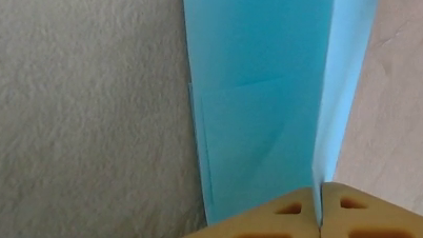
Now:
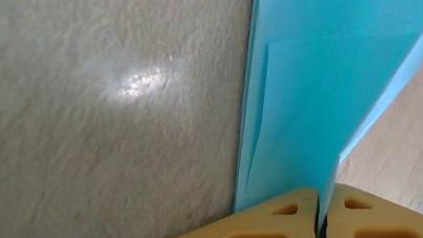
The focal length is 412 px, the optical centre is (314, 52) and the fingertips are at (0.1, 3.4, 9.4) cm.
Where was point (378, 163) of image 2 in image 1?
[374, 168]
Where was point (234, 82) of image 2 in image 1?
[158, 113]
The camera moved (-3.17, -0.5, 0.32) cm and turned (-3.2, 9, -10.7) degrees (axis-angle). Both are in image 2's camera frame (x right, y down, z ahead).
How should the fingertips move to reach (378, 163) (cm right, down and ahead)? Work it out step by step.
In image 1: (374, 168)
Lens distortion: small
Without the rotation = (374, 168) rotated by (3.2, -9, 10.7) degrees = (289, 146)
Parallax in x = 289 - 378 = -89 px
Pixels from centre = 289 - 314 = -25 px
Depth = (focal length * move right - pixels from centre * move ahead) / parallax = (412 * (-3.17) - (-25) * 0.32) / (-89) = (-1306.04 - (-8)) / (-89) = -1298.04 / (-89) = 14.6 cm
Right of the camera = (x - centre x) * depth / focal length = (378 - 314) * 14.6 / 412 = 2.3 cm
Down from the camera = (y - centre y) * depth / focal length = (163 - 52) * 14.6 / 412 = 3.9 cm
From the fingertips = (right, down, depth) - fingertips = (2.3, 3.9, 14.6) - (0.1, 3.4, 9.4) = (2.2, 0.5, 5.2) cm
Between the fingers? no
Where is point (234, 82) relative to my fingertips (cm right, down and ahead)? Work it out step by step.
In image 1: (158, 113)
Lens distortion: small
Without the rotation = (158, 113) rotated by (3.2, -9, 10.7) degrees = (73, 55)
Parallax in x = 73 - 234 = -161 px
Pixels from centre = 73 - 314 = -241 px
Depth = (focal length * move right - pixels from centre * move ahead) / parallax = (412 * (-3.17) - (-241) * 0.32) / (-161) = (-1306.04 - (-77.12)) / (-161) = -1228.92 / (-161) = 7.6 cm
Right of the camera = (x - centre x) * depth / focal length = (234 - 314) * 7.6 / 412 = -1.5 cm
Down from the camera = (y - centre y) * depth / focal length = (82 - 52) * 7.6 / 412 = 0.6 cm
From the fingertips = (right, down, depth) - fingertips = (-1.5, 0.6, 7.6) - (0.1, 3.4, 9.4) = (-1.6, -2.8, -1.8) cm
Between the fingers? no
